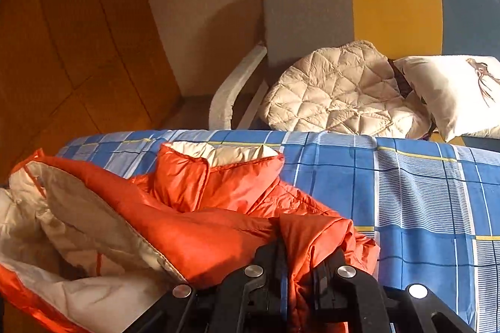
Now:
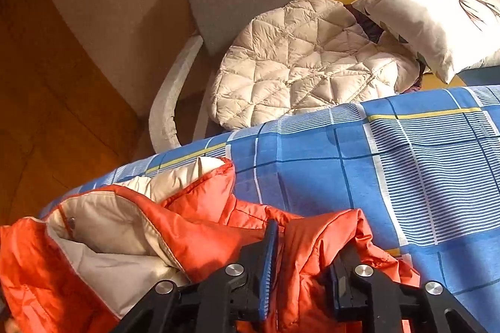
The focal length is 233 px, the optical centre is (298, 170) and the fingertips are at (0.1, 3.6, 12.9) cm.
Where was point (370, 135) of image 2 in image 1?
[376, 158]
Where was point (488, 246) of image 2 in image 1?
[434, 242]
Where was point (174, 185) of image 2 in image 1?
[237, 157]
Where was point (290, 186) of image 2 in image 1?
[318, 181]
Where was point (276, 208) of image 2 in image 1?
[304, 192]
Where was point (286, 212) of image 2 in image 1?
[310, 196]
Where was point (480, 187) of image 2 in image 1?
[439, 207]
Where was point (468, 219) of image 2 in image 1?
[425, 223]
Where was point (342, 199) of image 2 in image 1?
[348, 193]
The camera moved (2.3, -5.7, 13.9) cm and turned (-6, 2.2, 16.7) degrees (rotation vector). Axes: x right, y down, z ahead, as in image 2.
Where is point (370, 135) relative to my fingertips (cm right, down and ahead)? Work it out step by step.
Match in image 1: (376, 158)
Lens distortion: small
With the camera's turn undone = (376, 158) rotated by (6, -2.2, -16.7) degrees = (357, 113)
Shift in y = 113 − 135 = -22 px
Pixels from centre = 113 − 170 = -57 px
Depth = (focal length × move down − pixels from centre × move ahead) / shift = (233 × (-5.7) − (-57) × 13.9) / (-22) = (-1328.1 − (-792.3)) / (-22) = -535.8 / (-22) = 24.4 cm
Right of the camera ≈ 7.9 cm
Down from the camera ≈ -3.8 cm
Offset = (right, down, depth) − fingertips = (7.9, -3.8, 24.4) − (0.1, 3.6, 12.9) = (7.8, -7.4, 11.5) cm
Would closing now pinch that exact spot? no
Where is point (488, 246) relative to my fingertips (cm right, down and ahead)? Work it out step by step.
Match in image 1: (434, 242)
Lens distortion: too large to triangulate
Depth ≈ 15.5 cm
Right of the camera ≈ 17.8 cm
Down from the camera ≈ 7.1 cm
Offset = (right, down, depth) − fingertips = (17.8, 7.1, 15.5) − (0.1, 3.6, 12.9) = (17.7, 3.5, 2.6) cm
Would closing now pinch that exact spot? no
